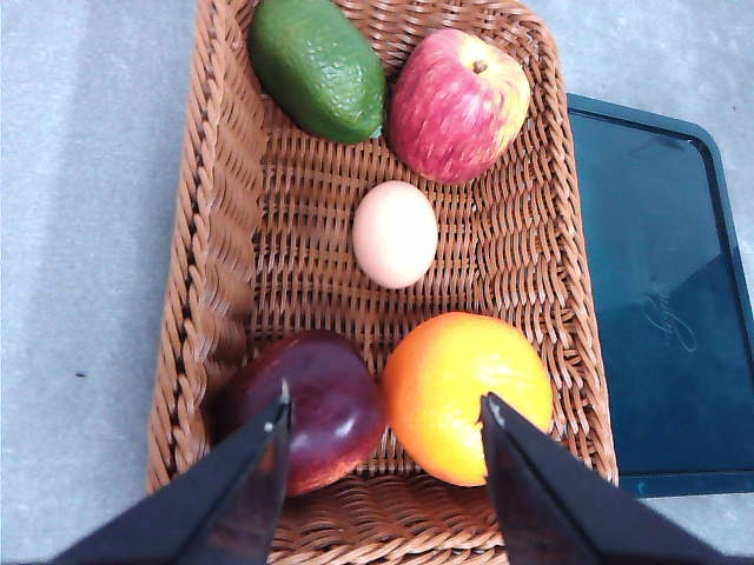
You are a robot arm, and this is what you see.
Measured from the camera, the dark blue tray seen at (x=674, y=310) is 15 inches away.
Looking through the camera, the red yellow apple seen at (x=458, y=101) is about 10 inches away.
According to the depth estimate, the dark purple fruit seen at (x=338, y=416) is 8 inches from the camera.
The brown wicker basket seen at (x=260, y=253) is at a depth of 11 inches.
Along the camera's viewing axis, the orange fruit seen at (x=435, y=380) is 9 inches out.
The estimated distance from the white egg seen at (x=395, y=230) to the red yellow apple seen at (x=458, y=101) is 3 inches.
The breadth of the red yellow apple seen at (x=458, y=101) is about 3 inches.
